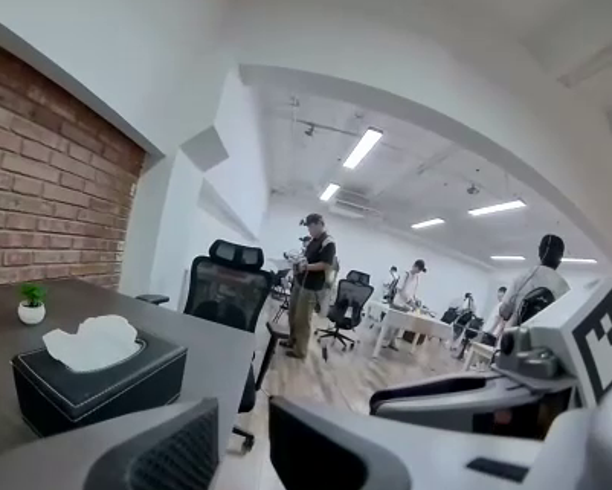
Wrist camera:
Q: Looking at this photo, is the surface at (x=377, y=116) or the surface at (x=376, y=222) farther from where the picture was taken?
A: The surface at (x=376, y=222)
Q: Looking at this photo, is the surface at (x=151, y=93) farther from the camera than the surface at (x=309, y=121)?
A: No
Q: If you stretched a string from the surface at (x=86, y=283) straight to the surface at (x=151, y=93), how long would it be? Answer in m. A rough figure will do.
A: 0.9 m
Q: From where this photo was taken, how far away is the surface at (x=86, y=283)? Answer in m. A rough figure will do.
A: 0.6 m
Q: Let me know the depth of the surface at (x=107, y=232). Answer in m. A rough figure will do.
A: 0.8 m
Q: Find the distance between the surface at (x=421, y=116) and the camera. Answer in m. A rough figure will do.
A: 1.5 m
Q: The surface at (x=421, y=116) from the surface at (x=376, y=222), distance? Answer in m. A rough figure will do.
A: 4.4 m
